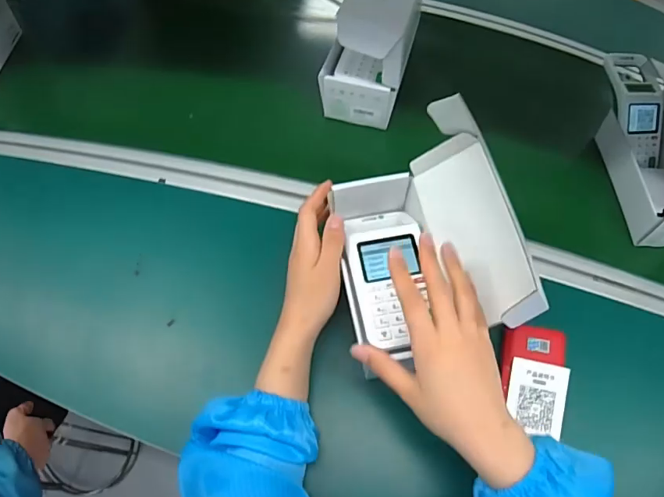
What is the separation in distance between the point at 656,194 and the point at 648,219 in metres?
0.043

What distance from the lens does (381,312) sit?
422mm

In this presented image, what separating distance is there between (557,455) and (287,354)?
24.5cm

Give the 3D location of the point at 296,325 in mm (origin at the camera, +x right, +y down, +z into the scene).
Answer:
(-32, 68, 421)

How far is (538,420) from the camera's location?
16.68 inches

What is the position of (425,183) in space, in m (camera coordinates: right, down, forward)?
(0.092, -0.065, 0.469)

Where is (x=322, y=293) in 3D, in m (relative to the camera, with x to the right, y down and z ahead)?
(-0.008, 0.041, 0.434)

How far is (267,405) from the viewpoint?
38.8 cm

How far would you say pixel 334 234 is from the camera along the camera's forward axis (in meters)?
0.451

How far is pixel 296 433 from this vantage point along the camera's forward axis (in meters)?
0.376

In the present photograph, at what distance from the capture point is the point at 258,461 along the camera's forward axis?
37.3 centimetres

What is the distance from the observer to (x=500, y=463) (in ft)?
1.024

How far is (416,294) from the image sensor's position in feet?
1.171

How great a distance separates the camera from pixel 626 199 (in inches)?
21.54
